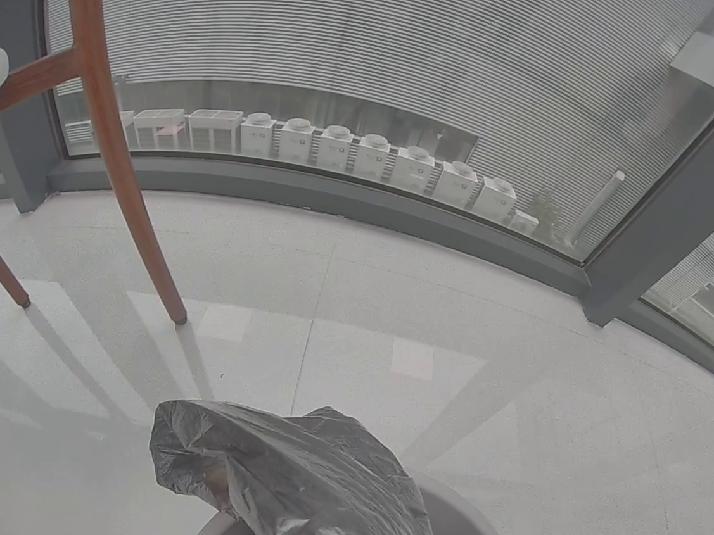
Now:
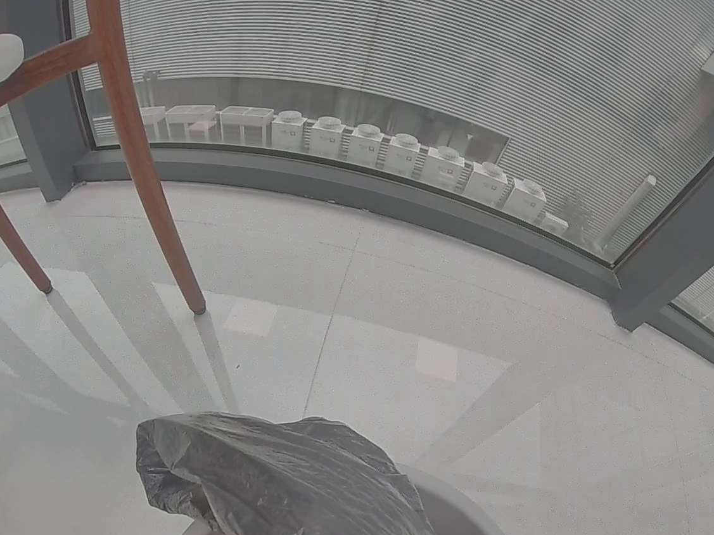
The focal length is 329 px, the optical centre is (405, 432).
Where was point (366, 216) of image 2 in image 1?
[339, 220]
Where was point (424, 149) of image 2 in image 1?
[394, 149]
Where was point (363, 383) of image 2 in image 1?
[343, 387]
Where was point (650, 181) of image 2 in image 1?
[619, 176]
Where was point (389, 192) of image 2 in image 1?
[361, 196]
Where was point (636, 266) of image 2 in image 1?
[606, 262]
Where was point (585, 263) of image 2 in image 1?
[554, 262]
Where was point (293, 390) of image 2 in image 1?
[275, 396]
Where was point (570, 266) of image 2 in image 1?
[540, 264]
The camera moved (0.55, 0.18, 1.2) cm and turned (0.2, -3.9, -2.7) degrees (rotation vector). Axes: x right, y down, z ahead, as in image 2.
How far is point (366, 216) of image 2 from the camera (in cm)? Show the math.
In image 1: (339, 220)
Lens distortion: too large to triangulate
Depth ≈ 62.4 cm
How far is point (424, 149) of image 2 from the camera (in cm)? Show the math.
In image 1: (394, 149)
Lens distortion: too large to triangulate
Depth ≈ 55.9 cm
